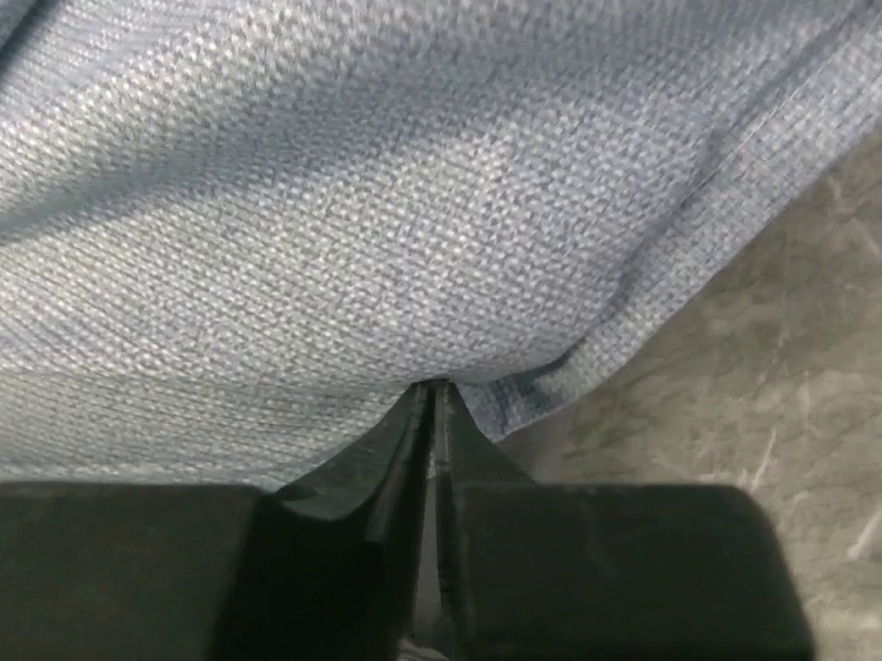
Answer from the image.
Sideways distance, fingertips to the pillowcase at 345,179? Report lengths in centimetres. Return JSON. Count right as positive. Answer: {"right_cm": -1.8}
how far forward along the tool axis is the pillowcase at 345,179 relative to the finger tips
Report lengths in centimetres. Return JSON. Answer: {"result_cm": 1.9}
